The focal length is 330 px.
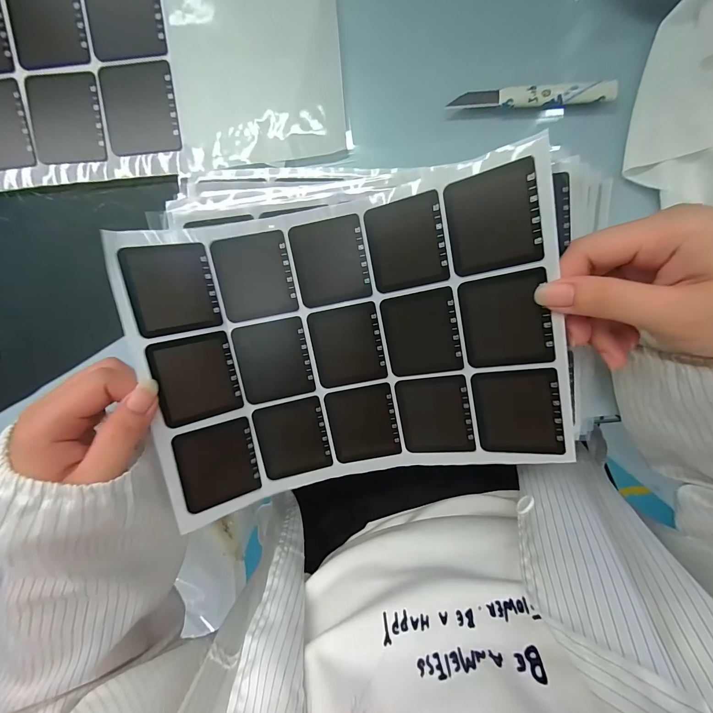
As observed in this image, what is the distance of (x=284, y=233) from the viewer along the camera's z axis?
225 millimetres

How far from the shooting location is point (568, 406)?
197 millimetres

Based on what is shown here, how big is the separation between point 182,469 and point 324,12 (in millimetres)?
310

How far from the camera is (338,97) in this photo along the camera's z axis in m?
0.224

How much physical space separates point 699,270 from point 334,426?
218 millimetres

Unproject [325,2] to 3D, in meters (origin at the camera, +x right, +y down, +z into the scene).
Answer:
(-0.020, -0.226, 0.211)

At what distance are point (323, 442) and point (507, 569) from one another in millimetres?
153

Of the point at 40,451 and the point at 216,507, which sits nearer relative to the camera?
the point at 40,451

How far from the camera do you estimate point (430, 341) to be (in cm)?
22.4

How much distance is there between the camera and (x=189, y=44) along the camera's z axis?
0.723ft

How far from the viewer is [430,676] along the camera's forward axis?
0.189 meters

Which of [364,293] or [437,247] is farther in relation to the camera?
[364,293]

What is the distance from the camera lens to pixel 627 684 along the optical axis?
0.144 meters

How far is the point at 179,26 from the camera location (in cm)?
21.7

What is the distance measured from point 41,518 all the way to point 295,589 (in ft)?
0.543

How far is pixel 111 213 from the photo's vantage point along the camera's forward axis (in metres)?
0.237

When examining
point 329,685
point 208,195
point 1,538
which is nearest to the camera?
point 1,538

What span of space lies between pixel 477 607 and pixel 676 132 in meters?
0.325

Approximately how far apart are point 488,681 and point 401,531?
106mm

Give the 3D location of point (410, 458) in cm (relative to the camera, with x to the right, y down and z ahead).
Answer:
(4.1, 7.7, 24.7)

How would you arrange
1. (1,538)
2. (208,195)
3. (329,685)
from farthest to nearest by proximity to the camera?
(208,195) > (329,685) > (1,538)

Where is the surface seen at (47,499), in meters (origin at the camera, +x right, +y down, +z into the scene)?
(-0.160, 0.074, 0.170)

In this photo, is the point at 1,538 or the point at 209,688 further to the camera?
the point at 209,688
